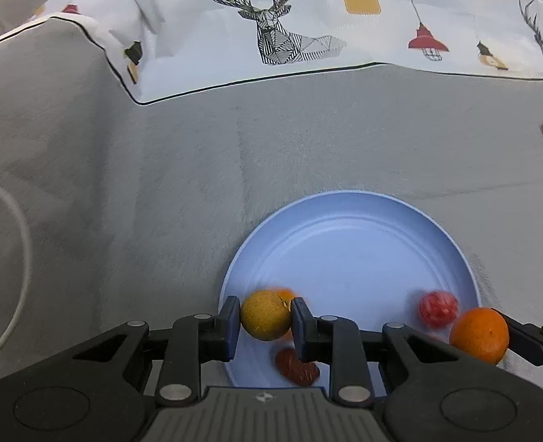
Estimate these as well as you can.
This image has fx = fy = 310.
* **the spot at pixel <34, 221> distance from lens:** 157 millimeters
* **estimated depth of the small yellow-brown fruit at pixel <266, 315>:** 133 millimeters
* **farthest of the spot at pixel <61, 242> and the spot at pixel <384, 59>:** the spot at pixel <384, 59>
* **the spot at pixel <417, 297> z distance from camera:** 215 millimeters
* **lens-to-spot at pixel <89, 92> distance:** 248 millimeters
